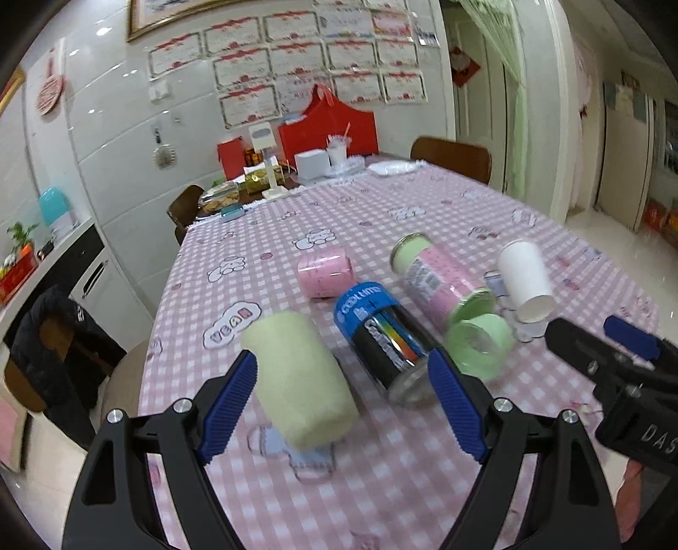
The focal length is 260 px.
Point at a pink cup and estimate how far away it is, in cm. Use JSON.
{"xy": [323, 272], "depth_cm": 31.3}
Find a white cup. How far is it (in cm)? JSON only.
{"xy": [521, 266], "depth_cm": 25.5}
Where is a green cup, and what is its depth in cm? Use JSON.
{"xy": [479, 344], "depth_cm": 20.2}
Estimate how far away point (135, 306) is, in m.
1.140
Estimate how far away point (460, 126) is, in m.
1.884
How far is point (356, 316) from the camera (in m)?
0.234
